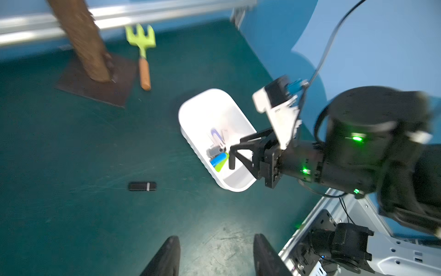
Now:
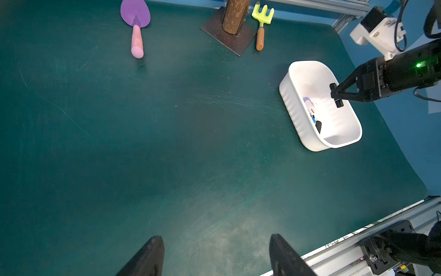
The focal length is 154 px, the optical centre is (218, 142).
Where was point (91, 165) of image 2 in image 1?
out of view
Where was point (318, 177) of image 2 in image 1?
[241, 211]
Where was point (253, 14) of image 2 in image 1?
[128, 39]
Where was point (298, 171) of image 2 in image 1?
[220, 216]
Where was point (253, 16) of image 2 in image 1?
[129, 41]
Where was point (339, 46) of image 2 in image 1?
[242, 44]
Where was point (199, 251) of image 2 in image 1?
out of view
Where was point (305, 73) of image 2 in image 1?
[208, 98]
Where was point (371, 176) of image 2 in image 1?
[290, 179]
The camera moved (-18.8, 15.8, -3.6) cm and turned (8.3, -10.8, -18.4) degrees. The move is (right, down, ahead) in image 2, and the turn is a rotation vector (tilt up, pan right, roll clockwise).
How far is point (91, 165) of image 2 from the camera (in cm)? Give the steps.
Match in image 1: out of view, so can't triangulate
Estimated depth ≈ 28.0 cm
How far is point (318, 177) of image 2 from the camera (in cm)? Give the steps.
Match in image 1: (241, 211)
Lens distortion: small, but non-square pixels can throw off triangulation
Estimated depth ≈ 39.2 cm
